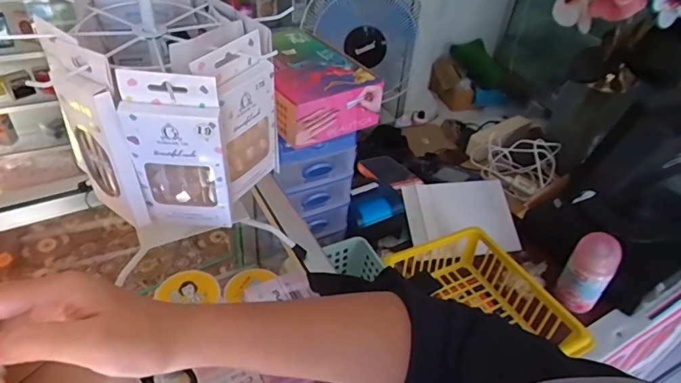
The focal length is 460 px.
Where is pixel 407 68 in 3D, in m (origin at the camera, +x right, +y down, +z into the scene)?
(0.319, -0.591, 2.211)

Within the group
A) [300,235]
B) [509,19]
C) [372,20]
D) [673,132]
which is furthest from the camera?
[509,19]

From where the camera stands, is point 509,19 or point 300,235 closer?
point 300,235

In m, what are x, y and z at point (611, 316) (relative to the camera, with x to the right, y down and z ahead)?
(0.435, 0.200, 0.741)

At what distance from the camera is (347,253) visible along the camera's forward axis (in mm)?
743

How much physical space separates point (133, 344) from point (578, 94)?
0.888 meters

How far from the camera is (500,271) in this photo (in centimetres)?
78.4

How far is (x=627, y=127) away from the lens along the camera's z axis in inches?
25.60

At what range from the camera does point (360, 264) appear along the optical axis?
742mm

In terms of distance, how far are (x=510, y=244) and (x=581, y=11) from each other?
0.443 m

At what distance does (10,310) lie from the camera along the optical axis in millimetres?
249

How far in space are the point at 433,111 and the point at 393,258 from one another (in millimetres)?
2126

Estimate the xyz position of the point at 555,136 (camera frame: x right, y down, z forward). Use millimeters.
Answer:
(509, -131, 1094)

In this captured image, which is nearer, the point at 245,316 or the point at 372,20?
the point at 245,316

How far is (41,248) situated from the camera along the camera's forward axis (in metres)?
1.739

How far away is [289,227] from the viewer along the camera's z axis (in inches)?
19.91

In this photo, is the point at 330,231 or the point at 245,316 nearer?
the point at 245,316

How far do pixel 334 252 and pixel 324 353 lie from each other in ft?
1.349

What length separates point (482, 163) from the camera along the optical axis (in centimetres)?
99.0

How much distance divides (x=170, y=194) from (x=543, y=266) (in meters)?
0.626

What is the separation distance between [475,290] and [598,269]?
0.186 m

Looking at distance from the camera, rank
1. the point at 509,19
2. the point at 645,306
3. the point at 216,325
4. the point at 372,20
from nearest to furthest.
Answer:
1. the point at 216,325
2. the point at 645,306
3. the point at 372,20
4. the point at 509,19

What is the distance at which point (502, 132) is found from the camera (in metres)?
1.047
